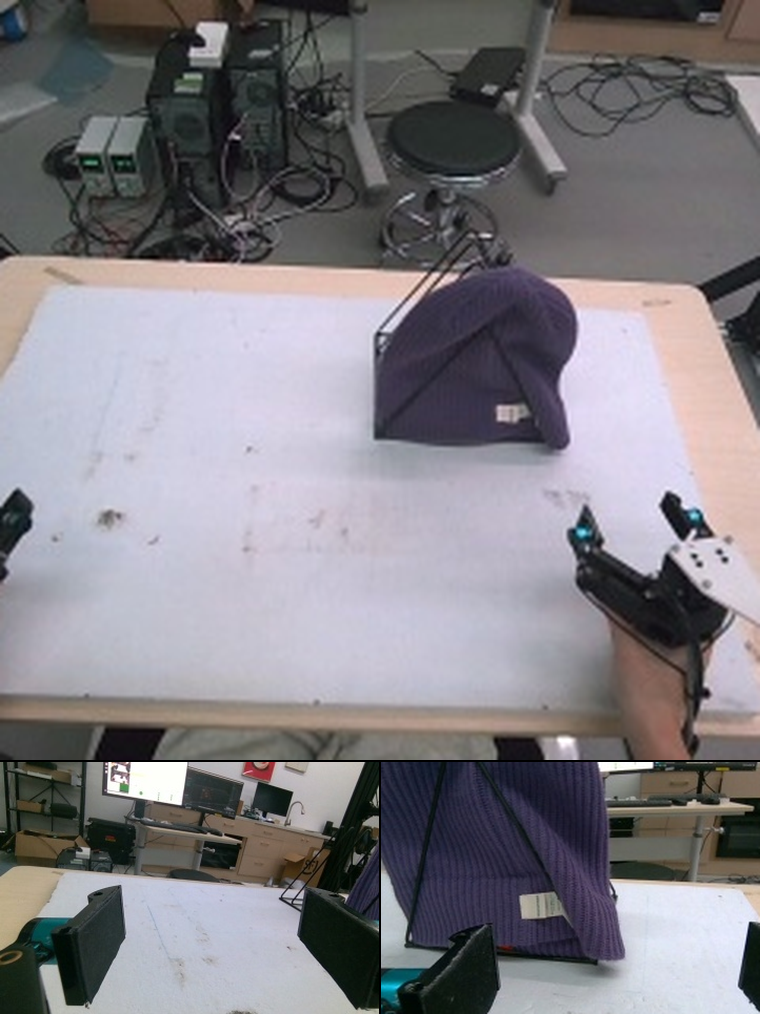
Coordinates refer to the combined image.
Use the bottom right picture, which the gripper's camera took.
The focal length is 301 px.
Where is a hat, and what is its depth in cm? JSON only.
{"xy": [495, 859], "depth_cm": 24.6}
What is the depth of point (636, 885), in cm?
45.0
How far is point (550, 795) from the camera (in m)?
0.218
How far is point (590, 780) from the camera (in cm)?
20.9
